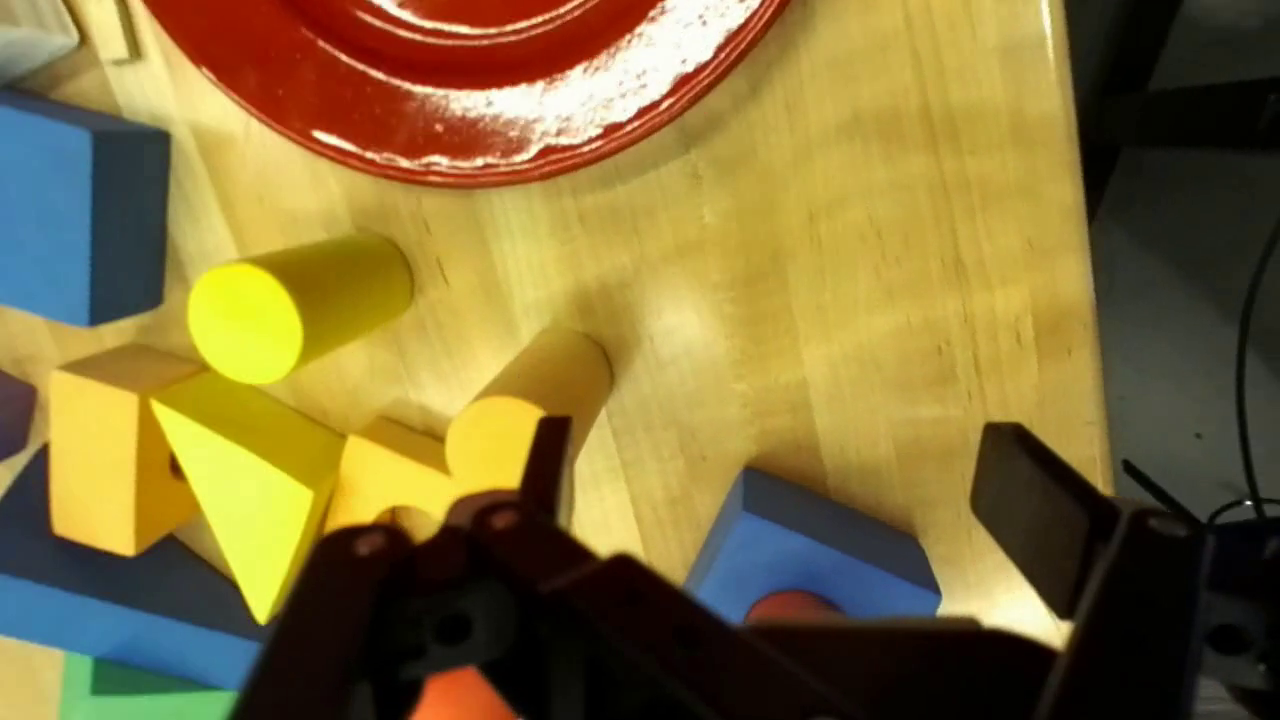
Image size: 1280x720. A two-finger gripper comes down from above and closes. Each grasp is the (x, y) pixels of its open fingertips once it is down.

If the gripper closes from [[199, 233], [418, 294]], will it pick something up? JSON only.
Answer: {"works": true}

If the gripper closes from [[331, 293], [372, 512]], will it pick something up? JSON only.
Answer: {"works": false, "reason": "finger_hits_object"}

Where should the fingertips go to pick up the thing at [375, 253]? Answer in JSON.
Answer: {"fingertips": [[265, 219], [341, 384]]}

